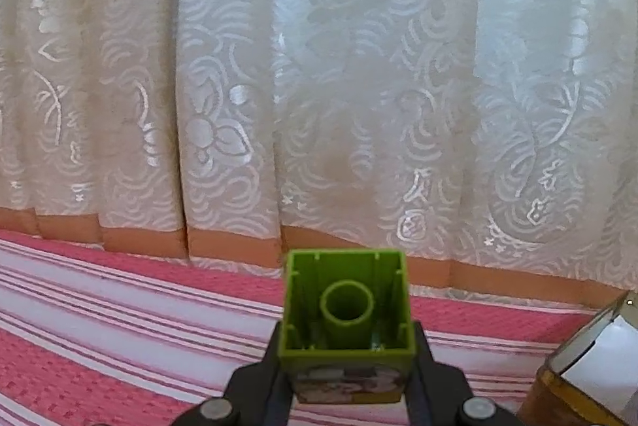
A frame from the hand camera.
Grasp planning: width of the green hollow toy brick? Roughly is fine.
Answer:
3 centimetres
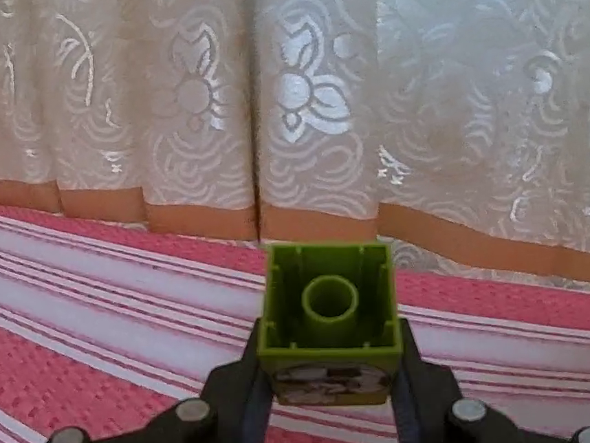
Grasp planning: width of the green toy block? Roughly is fine.
Answer:
3 centimetres
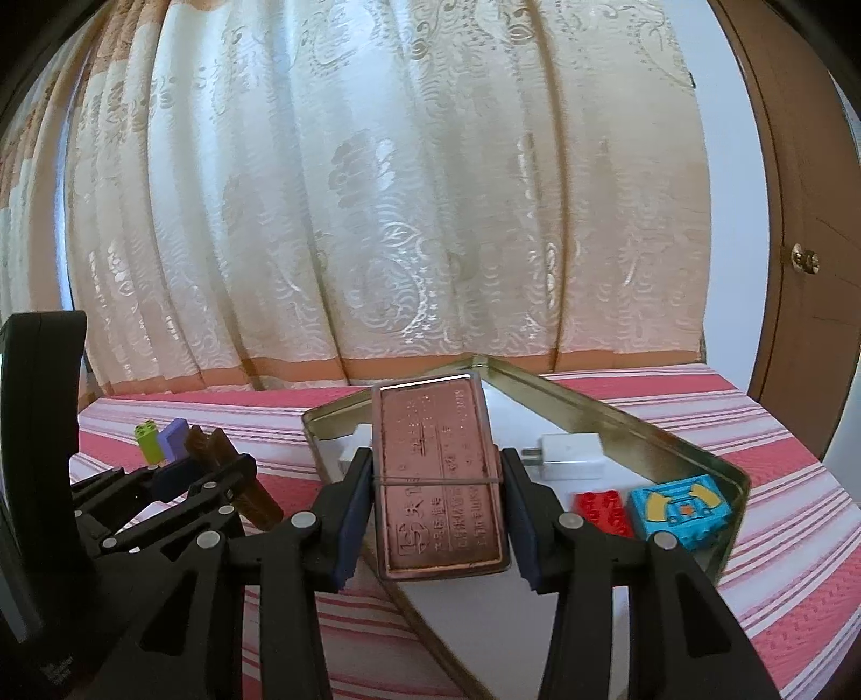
Grasp planning: width of the copper case at pixel x=437, y=504? Roughly is fine.
Answer:
4 centimetres
